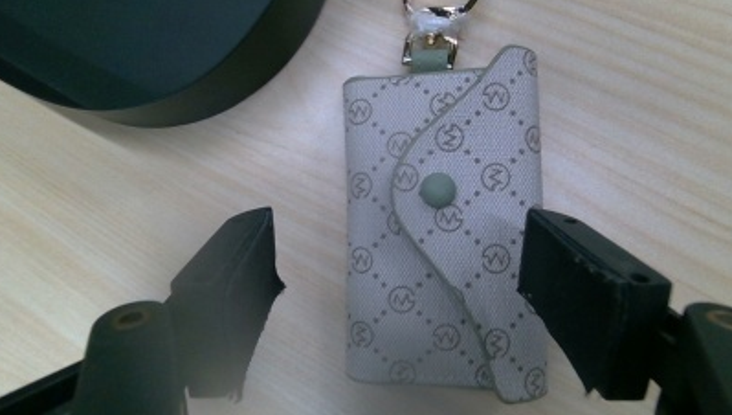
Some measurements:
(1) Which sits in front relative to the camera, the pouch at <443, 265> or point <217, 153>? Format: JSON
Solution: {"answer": "pouch at <443, 265>"}
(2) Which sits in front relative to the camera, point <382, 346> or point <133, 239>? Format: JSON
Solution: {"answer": "point <382, 346>"}
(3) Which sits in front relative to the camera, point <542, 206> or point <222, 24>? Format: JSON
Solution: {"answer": "point <542, 206>"}
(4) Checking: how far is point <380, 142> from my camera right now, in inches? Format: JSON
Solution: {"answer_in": 5.1}
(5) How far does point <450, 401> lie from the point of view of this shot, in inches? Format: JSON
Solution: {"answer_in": 5.7}
